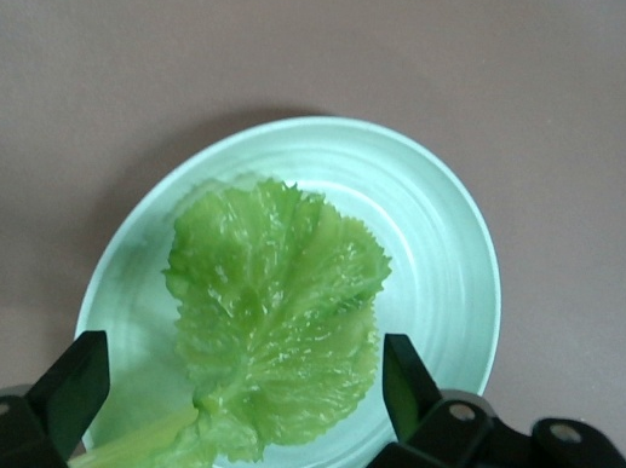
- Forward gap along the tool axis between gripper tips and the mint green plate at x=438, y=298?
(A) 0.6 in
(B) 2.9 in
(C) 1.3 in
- B
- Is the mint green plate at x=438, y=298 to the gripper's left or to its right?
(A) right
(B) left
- A
